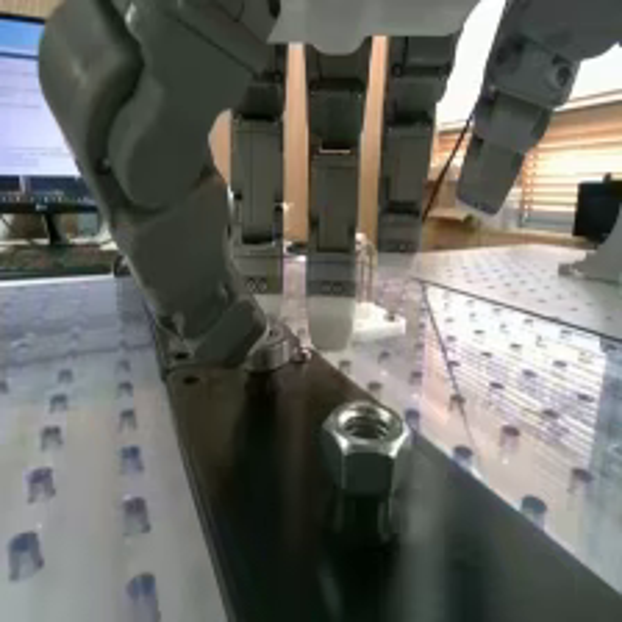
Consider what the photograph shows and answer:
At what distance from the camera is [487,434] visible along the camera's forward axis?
0.137 metres

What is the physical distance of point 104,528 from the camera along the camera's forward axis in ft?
0.322

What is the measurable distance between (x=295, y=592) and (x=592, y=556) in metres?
0.073

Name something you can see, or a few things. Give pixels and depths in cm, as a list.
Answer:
- black plate [251,487]: 10.1 cm

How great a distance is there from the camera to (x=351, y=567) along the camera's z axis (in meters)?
0.079

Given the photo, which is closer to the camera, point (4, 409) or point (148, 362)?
point (4, 409)

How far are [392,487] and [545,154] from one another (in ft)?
9.950

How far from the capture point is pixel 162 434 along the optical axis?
0.136 meters

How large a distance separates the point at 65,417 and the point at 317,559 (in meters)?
0.117

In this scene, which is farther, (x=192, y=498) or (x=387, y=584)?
(x=192, y=498)

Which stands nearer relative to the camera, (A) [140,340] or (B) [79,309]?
(A) [140,340]

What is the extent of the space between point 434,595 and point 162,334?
176 mm

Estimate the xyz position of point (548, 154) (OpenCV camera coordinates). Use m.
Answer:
(1.571, -0.790, 2.540)

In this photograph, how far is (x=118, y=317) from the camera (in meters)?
0.258

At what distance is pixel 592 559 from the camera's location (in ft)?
0.297

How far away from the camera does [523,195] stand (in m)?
2.674

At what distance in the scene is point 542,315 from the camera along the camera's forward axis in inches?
10.84

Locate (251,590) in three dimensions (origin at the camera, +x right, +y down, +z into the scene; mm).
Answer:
(-13, 42, 75)
